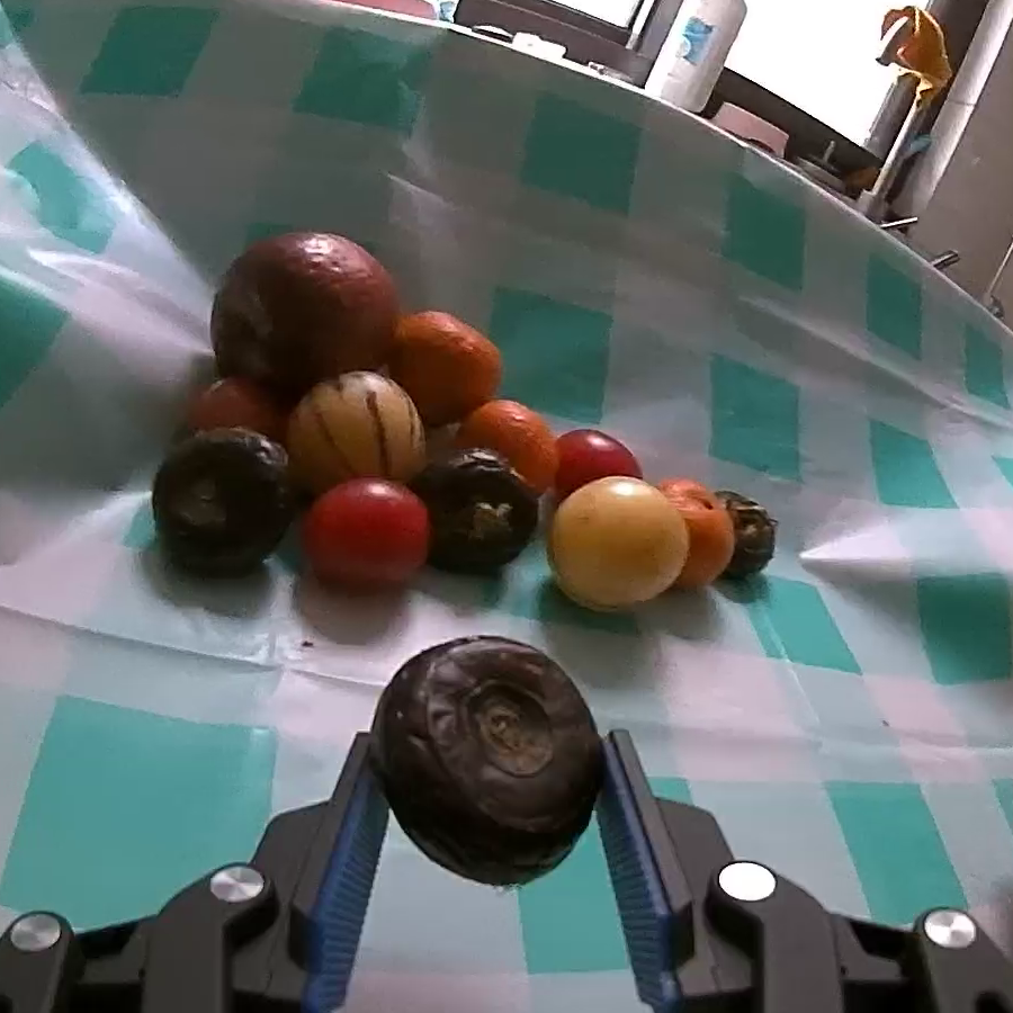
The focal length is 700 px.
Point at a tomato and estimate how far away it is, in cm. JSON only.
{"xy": [370, 526], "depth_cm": 18.9}
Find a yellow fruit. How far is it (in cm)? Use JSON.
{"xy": [620, 530], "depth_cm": 21.0}
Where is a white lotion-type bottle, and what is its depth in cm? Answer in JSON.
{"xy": [689, 63], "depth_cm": 73.1}
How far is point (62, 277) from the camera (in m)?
0.181
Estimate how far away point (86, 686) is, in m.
0.146
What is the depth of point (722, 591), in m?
0.270
